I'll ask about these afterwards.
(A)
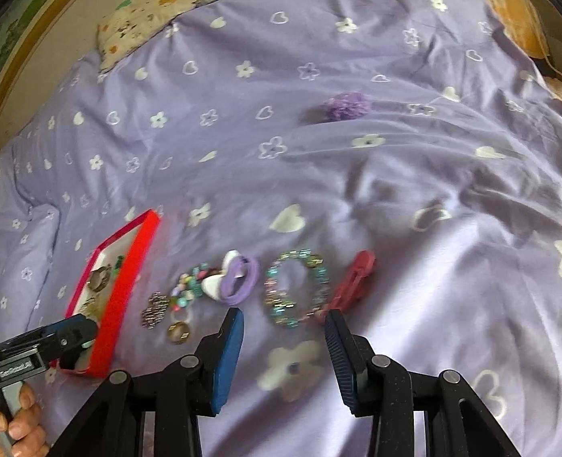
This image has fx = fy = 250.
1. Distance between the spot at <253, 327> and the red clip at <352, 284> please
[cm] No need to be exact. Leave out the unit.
8
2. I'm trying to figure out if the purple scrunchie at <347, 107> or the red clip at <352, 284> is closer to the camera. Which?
red clip
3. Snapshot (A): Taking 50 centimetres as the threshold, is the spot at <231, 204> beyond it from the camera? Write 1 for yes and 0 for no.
0
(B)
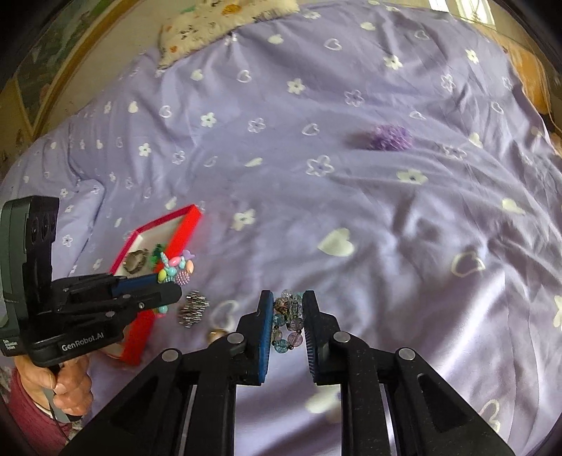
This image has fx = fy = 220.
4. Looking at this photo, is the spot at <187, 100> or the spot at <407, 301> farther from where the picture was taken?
spot at <187, 100>
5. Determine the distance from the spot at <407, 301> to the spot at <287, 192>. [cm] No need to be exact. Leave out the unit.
22
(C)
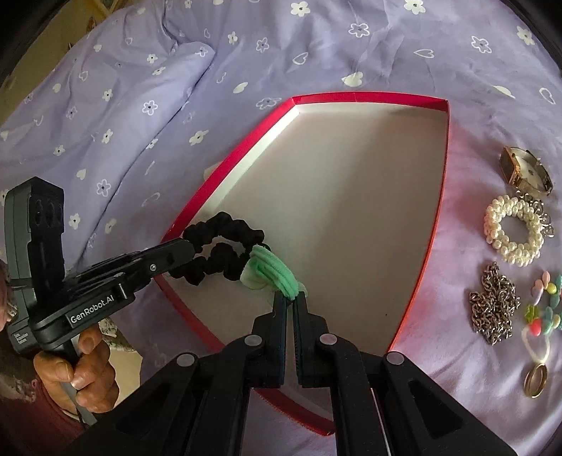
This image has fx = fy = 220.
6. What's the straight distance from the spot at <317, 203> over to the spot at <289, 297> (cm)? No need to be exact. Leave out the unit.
9
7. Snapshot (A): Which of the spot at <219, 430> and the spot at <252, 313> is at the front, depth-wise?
spot at <219, 430>
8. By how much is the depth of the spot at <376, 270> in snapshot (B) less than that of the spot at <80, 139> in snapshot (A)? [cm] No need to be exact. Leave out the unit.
32
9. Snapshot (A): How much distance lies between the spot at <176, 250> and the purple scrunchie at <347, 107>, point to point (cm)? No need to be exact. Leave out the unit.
31
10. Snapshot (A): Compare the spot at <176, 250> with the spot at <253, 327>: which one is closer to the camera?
spot at <253, 327>
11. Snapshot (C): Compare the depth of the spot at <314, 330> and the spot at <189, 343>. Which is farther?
spot at <189, 343>
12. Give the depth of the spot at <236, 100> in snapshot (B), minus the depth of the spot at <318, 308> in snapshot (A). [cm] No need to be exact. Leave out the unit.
30
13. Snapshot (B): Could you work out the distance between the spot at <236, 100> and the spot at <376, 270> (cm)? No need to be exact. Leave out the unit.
52
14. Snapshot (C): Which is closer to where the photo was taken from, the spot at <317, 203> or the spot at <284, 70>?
spot at <317, 203>
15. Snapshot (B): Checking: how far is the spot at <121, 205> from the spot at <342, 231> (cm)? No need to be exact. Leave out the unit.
71
